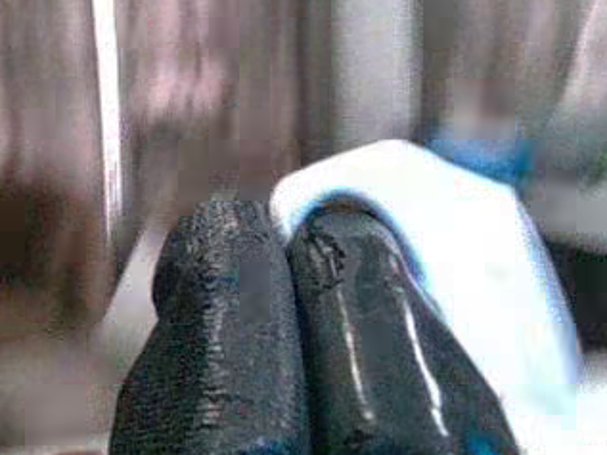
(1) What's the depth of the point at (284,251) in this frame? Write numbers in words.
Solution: Eight centimetres
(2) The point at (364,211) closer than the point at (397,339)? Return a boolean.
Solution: False
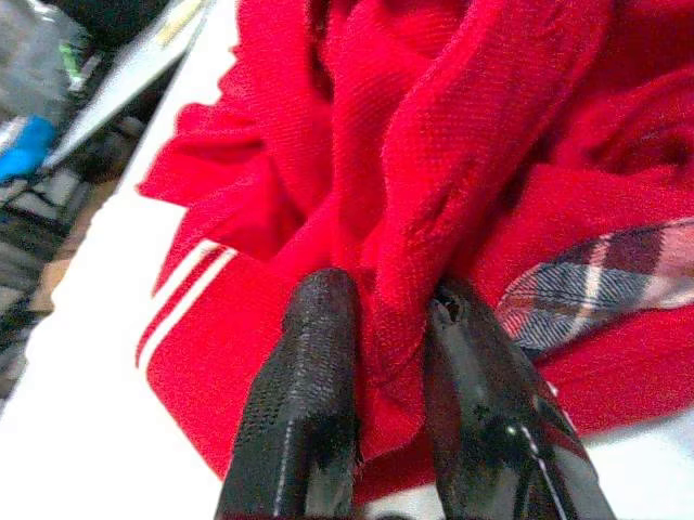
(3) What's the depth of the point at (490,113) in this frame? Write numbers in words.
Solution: Seven centimetres
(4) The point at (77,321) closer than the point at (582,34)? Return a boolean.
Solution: False
